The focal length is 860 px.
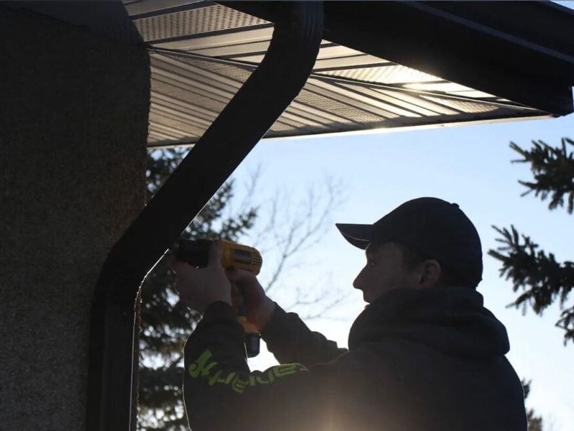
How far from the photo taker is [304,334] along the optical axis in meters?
3.25

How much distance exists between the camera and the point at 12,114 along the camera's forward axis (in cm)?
270

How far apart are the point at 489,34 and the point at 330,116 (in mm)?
1414

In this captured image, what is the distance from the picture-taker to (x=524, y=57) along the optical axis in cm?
275

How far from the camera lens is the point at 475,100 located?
3284 mm

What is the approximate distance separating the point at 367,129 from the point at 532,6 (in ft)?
4.56

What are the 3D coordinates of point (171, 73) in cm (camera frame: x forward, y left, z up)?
(354, 47, 58)

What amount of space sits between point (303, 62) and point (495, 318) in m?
0.93

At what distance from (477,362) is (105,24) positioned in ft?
5.37

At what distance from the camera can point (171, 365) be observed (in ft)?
53.1

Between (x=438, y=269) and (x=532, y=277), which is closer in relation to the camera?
(x=438, y=269)

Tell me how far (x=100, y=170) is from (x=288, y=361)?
1.01 meters

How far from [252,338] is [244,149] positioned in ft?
2.93

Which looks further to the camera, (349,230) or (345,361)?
(349,230)

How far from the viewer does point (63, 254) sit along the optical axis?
273 centimetres

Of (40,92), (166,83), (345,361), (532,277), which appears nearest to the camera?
(345,361)

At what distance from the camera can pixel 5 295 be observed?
102 inches

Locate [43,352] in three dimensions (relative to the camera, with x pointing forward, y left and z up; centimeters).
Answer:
(266, 75, -42)

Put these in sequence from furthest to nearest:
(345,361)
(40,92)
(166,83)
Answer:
(166,83) → (40,92) → (345,361)

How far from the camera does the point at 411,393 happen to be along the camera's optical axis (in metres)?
2.32

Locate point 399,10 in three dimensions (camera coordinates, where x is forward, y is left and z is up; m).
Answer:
(2.43, -0.32, 0.58)

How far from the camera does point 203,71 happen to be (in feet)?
11.6

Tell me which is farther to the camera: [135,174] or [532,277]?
[532,277]
